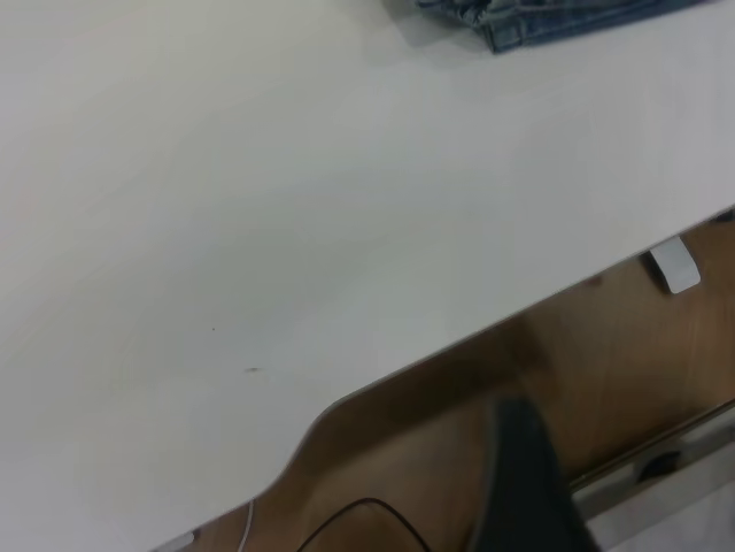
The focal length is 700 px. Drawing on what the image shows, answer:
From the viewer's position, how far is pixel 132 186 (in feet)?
1.401

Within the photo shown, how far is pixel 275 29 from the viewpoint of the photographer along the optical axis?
0.462 m

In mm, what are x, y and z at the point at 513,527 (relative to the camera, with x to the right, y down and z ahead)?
(17, 29, 85)

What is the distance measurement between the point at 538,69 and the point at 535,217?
0.100 meters

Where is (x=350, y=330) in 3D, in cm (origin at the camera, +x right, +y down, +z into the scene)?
(-1.4, 2.7, 40.7)

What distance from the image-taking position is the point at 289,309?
408mm

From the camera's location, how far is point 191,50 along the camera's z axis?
0.457m

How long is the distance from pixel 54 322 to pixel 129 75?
16.4 centimetres

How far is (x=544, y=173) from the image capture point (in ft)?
1.428

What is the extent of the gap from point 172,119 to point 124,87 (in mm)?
38

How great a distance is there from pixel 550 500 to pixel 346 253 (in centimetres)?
33.2

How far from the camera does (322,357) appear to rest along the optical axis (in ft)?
1.319

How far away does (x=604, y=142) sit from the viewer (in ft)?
1.447

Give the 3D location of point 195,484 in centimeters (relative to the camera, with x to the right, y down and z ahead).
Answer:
(-9.6, 10.7, 37.8)

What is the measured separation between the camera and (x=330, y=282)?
41.4cm

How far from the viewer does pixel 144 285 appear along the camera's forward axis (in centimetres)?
40.8

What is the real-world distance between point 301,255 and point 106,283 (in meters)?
0.113

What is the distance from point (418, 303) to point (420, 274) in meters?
0.018
